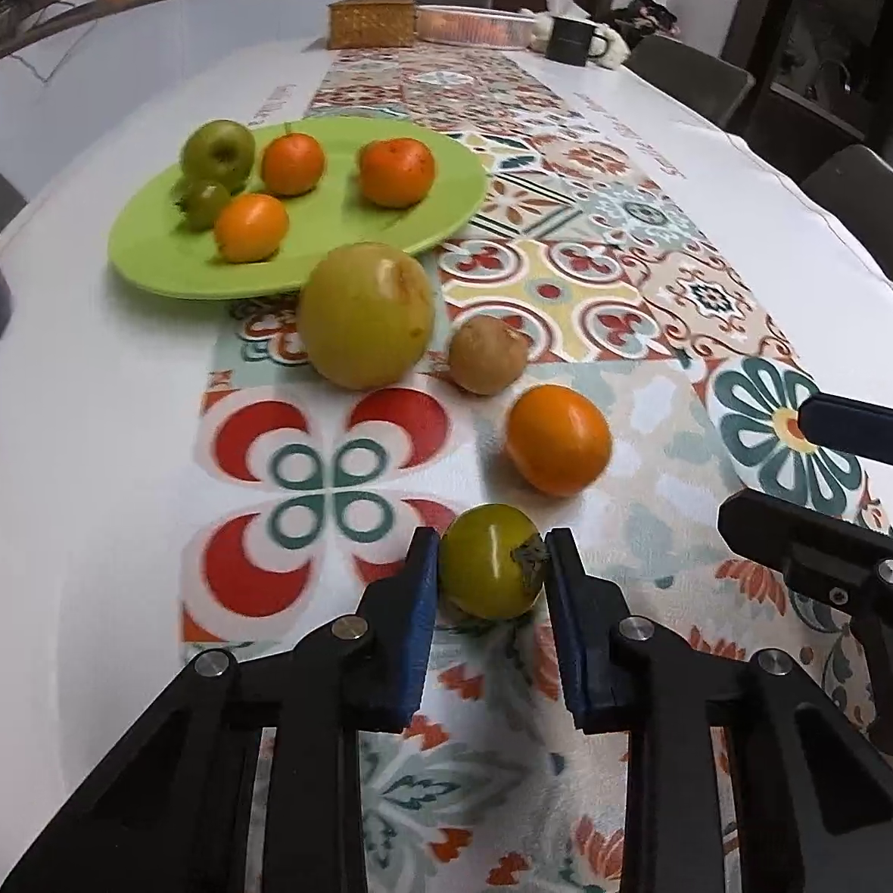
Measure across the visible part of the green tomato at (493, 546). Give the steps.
Physical size ≈ 3.0 cm
Edge pixels: (493, 503), (493, 621)
Apparent size = 621 - 503 = 118 px
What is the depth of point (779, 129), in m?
1.52
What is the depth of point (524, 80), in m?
0.52
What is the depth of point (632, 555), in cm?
14.1
